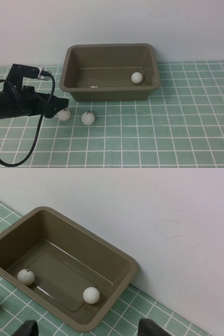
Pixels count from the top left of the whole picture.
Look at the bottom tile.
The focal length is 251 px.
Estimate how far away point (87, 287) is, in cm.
63.5
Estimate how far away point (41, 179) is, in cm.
60.9
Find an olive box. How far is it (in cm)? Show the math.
Location: (16, 241)
Endpoints: (10, 226), (115, 302)
Size in pixels = √((115 − 10)² + (302 − 226)²) = 130 px
True size ≈ 30.5 cm
Depth = focal length × true size ÷ size in pixels = 251 × 30.5 ÷ 130 = 58.9 cm
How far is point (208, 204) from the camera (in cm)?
41.1
